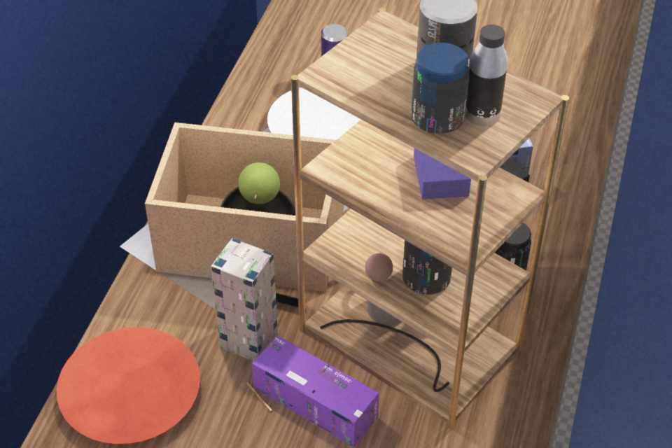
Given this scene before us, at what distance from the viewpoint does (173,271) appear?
2074mm

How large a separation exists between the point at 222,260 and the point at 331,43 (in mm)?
656

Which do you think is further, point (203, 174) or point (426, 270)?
point (203, 174)

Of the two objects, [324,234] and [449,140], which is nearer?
[449,140]

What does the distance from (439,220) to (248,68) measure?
36.11 inches

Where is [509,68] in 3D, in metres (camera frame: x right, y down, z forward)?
(0.357, -0.321, 2.461)

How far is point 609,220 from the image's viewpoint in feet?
5.928

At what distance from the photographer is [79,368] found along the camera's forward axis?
192.2cm

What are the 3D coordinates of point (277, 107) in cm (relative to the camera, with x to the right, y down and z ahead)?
(-11.5, -22.9, 234.6)

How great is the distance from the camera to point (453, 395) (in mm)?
1798

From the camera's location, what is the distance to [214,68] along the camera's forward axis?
3.320 m

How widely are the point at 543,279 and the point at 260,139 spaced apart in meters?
0.548

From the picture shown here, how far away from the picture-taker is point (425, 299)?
1794mm

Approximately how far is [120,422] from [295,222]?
1.372ft

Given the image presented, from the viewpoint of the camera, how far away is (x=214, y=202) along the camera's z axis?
2.191 metres

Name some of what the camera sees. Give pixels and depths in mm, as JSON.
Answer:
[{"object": "box", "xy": [316, 390], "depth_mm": 1828}, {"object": "ball", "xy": [379, 267], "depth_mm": 1788}]

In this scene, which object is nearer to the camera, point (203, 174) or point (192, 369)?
point (192, 369)

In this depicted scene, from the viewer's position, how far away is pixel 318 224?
1928 millimetres
